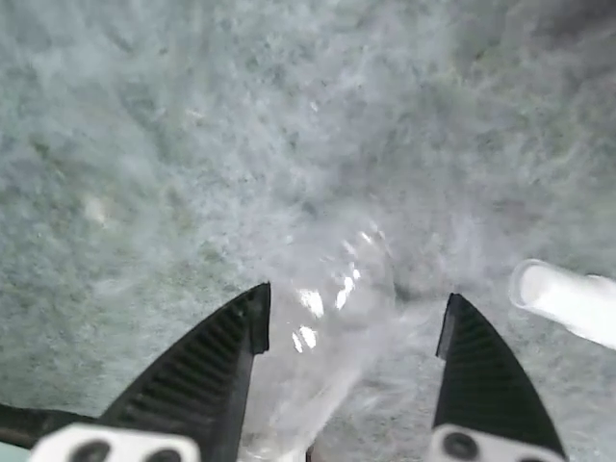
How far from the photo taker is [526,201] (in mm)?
137

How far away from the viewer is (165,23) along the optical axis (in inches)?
4.22

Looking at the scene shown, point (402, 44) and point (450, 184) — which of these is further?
point (450, 184)

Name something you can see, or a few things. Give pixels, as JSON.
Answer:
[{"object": "clear bottle", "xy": [322, 328]}]

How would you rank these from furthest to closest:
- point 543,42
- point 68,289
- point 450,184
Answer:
point 68,289 > point 450,184 > point 543,42

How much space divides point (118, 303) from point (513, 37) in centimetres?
16.0

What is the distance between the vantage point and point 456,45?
10.9 cm

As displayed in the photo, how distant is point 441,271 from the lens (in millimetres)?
156

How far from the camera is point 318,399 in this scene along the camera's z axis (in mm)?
201

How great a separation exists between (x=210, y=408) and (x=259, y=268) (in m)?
0.07

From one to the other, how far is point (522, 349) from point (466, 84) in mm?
122

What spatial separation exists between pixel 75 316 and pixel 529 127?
17.7 cm

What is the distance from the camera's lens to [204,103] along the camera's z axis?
11.9 cm

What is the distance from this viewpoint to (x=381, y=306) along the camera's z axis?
0.550 ft

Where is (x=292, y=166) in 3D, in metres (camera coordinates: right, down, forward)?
(-0.008, -0.019, 0.131)

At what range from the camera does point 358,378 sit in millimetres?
198

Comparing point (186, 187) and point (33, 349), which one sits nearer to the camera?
point (186, 187)

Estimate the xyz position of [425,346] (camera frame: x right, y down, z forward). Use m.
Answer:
(0.046, 0.048, 0.182)
